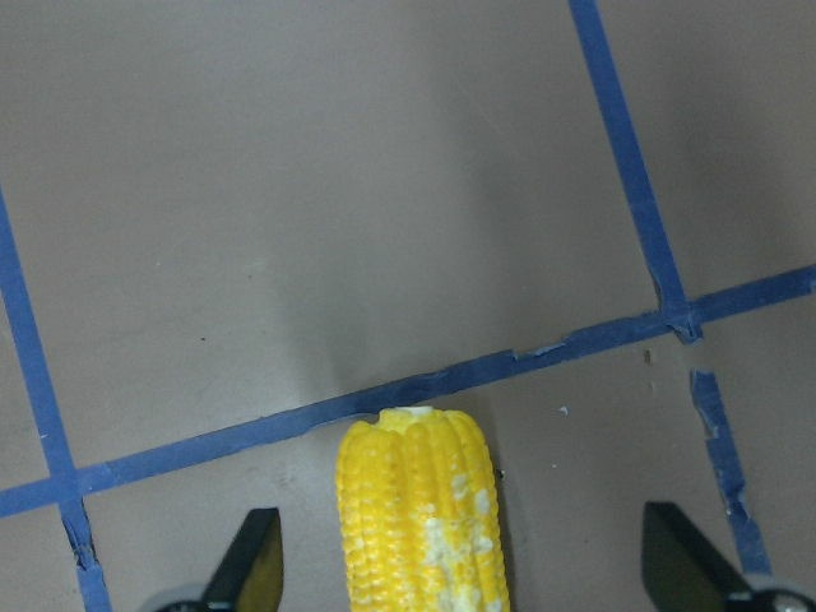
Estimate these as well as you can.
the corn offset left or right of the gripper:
left 11 millimetres
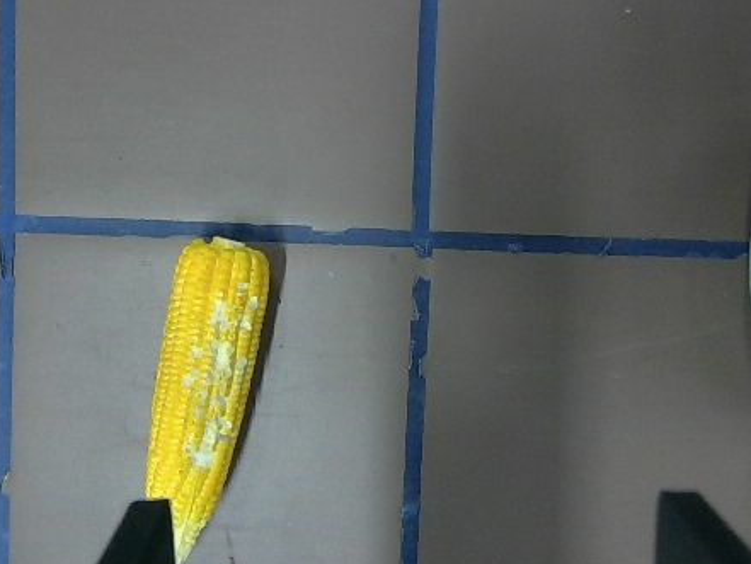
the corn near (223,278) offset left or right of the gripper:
left 76 millimetres
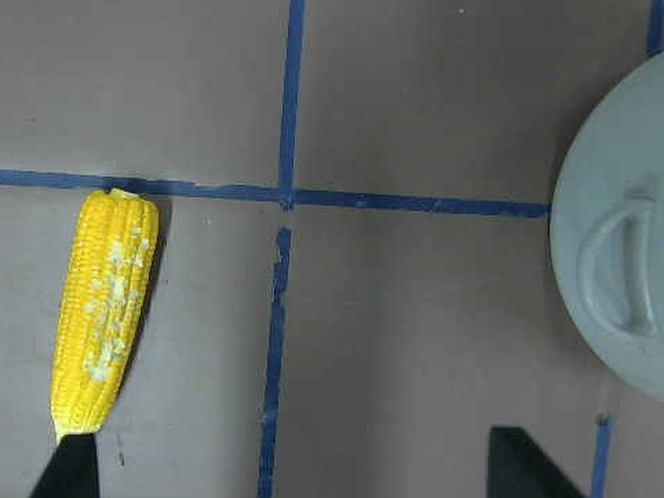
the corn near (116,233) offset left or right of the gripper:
left 87 millimetres
